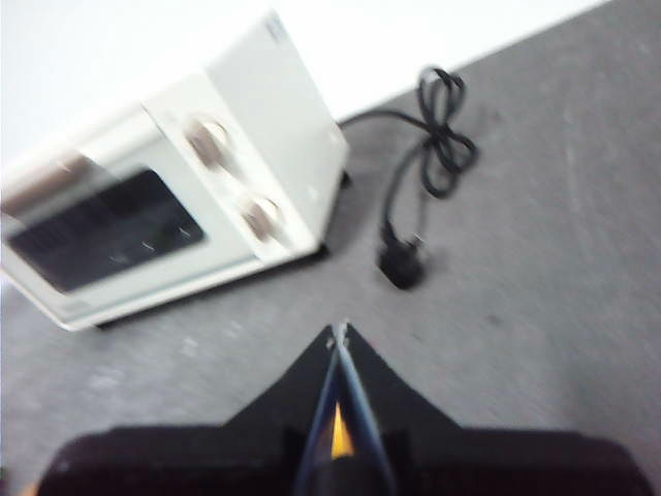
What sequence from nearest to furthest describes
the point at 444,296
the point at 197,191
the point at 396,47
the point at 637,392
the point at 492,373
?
the point at 637,392
the point at 492,373
the point at 444,296
the point at 197,191
the point at 396,47

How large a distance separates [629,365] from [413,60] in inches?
22.65

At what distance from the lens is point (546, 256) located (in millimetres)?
315

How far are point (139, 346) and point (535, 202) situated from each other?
1.355 ft

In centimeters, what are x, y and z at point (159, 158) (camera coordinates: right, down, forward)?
(-14.9, -7.3, 38.8)

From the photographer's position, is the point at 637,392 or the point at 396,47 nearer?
the point at 637,392

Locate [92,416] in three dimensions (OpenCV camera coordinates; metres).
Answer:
(-0.229, 0.158, 0.434)

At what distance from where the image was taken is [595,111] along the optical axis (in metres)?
0.427

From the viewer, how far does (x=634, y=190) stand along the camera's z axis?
0.324 m

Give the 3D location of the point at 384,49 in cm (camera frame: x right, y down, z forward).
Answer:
(6.8, -29.3, 69.3)

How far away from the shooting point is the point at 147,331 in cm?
51.5

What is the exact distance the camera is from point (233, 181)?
389 mm

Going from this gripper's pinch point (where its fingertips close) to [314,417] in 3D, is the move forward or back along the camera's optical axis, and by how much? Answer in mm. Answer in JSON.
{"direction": "back", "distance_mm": 51}

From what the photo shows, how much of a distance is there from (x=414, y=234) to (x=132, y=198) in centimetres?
25.5

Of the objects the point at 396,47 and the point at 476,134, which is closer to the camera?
the point at 476,134

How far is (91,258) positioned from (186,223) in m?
0.126

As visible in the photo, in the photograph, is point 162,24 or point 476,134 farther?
point 162,24

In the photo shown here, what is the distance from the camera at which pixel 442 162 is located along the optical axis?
460mm

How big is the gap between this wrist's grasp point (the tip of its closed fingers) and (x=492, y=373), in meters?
0.164

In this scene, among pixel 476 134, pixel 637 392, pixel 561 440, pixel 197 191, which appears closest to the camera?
pixel 561 440

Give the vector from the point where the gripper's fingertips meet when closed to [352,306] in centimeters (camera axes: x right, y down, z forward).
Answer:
(1.1, 2.3, 24.2)

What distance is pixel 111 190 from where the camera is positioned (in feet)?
1.370

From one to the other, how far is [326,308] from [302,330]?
27 millimetres

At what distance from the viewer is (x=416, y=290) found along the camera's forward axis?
1.158 feet

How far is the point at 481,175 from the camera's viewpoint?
1.432 feet

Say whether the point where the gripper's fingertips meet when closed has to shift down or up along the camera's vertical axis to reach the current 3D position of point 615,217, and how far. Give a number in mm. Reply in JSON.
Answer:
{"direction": "up", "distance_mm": 45}

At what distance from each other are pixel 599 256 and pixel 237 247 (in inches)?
11.67
